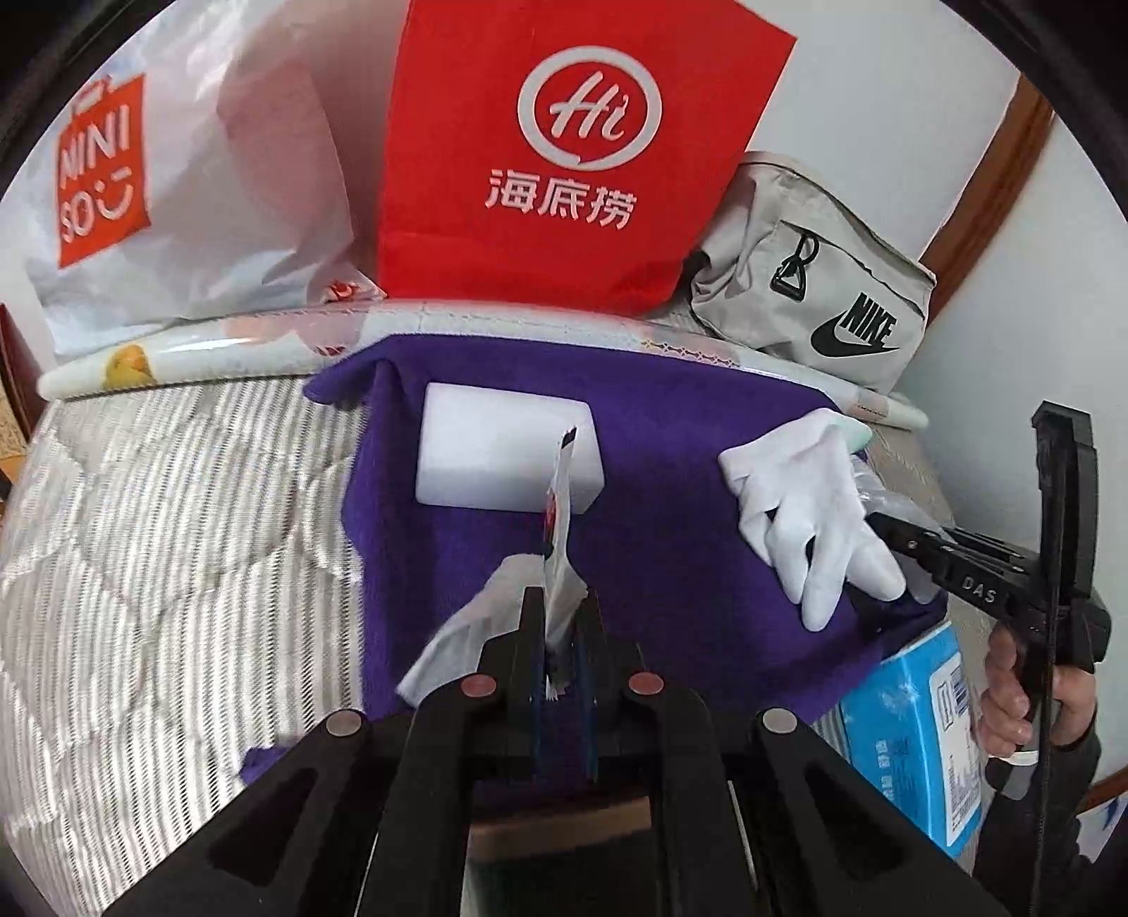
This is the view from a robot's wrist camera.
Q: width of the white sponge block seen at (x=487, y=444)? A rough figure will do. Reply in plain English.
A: The width across the white sponge block seen at (x=487, y=444) works out to 6 cm.
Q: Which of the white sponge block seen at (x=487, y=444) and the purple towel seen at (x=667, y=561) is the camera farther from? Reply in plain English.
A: In this photo, of the white sponge block seen at (x=487, y=444) and the purple towel seen at (x=667, y=561), the more distant one is the purple towel.
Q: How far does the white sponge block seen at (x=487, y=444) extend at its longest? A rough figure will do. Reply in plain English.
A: The length of the white sponge block seen at (x=487, y=444) is about 8 cm.
